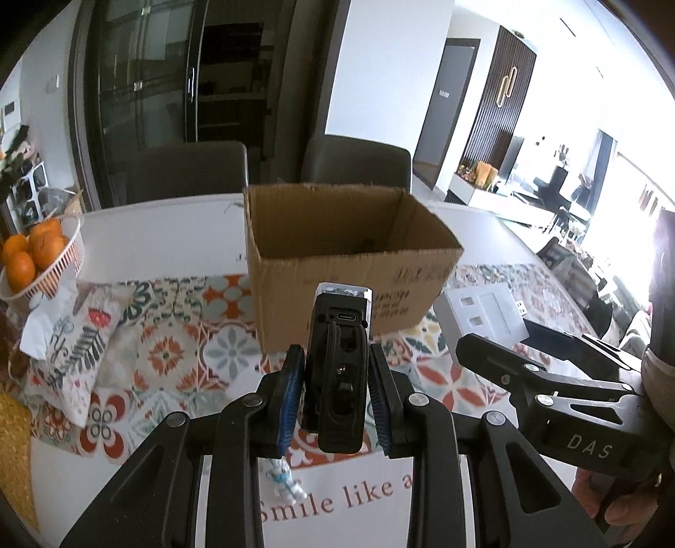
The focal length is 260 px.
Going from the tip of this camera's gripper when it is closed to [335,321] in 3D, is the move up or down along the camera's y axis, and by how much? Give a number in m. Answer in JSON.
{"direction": "up", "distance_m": 0.019}

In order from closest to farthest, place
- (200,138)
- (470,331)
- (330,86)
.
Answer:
(470,331) → (330,86) → (200,138)

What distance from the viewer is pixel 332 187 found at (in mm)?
325

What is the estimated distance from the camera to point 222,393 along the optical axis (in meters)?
0.262

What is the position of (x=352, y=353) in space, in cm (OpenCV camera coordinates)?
(0.8, 2.8, 10.6)

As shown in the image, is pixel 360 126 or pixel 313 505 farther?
pixel 360 126

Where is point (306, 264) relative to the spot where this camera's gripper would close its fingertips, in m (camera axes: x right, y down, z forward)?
(-0.023, -0.053, 0.081)

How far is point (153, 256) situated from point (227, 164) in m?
0.327

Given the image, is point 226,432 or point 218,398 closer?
point 226,432

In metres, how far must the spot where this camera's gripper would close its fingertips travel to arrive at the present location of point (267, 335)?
0.160

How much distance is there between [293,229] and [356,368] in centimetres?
28.4

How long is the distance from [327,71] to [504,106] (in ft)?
7.385

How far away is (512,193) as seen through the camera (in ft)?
8.321

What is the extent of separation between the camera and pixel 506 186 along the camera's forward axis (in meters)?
2.496

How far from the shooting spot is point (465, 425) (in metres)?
0.066

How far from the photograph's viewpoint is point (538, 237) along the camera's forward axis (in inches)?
106.56

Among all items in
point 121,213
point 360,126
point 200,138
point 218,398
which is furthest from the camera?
point 200,138

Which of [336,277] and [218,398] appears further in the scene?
[218,398]

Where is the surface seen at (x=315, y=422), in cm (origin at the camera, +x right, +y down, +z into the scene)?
(-0.8, 5.7, 9.9)

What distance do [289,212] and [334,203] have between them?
2.50 inches

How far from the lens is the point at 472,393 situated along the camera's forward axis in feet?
1.011

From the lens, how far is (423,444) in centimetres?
6.1

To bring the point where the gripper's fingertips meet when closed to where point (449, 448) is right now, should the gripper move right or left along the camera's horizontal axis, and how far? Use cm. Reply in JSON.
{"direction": "right", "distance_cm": 3.1}

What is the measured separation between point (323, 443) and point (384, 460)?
0.671ft

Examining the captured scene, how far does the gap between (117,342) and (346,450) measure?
359 mm

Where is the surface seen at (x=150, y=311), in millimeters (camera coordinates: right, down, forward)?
(-274, 37, 314)

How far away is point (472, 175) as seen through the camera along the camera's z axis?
7.591 feet
